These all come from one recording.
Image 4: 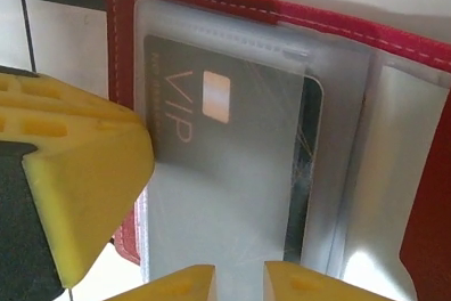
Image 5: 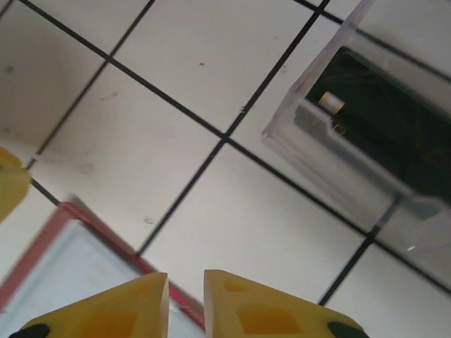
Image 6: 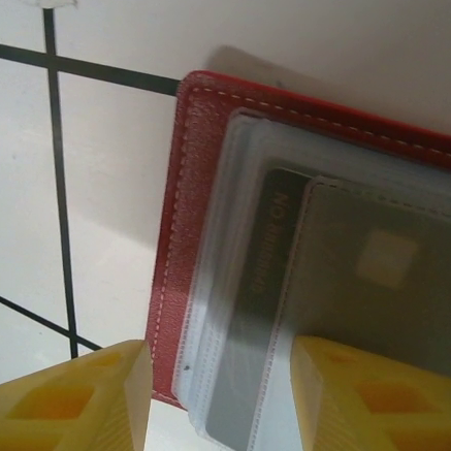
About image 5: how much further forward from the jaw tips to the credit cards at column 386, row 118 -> Roughly 8 centimeters
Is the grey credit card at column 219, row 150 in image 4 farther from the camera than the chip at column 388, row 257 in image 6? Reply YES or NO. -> YES
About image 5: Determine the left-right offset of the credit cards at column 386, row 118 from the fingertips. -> Right 9 centimeters
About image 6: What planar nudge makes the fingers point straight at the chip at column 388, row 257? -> Right 3 centimeters / up 3 centimeters
